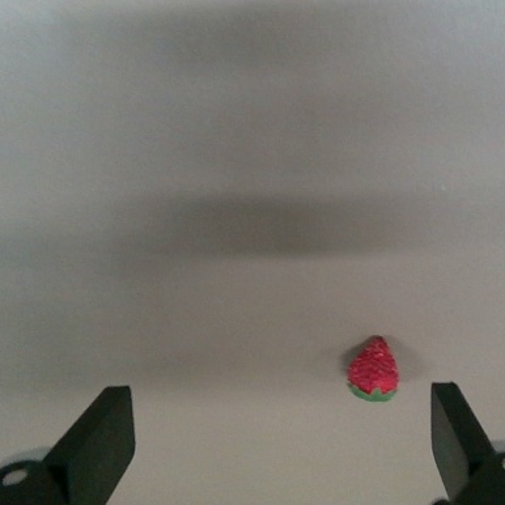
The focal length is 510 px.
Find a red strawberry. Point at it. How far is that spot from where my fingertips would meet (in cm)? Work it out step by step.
Where the fingertips would meet: pixel (283, 389), depth ≈ 16.4 cm
Red strawberry: pixel (373, 372), depth ≈ 30.0 cm
Ahead = object depth - fingertip depth = 30.0 - 16.4 = 13.6 cm
Right of the fingertips ≈ 4.4 cm
Down from the fingertips ≈ 4.0 cm
Distance = √(ahead² + right² + down²) = √(13.6² + 4.4² + 4.0²) = 14.8 cm
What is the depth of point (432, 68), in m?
0.249
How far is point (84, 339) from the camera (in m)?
0.339
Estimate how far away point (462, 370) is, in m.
0.321
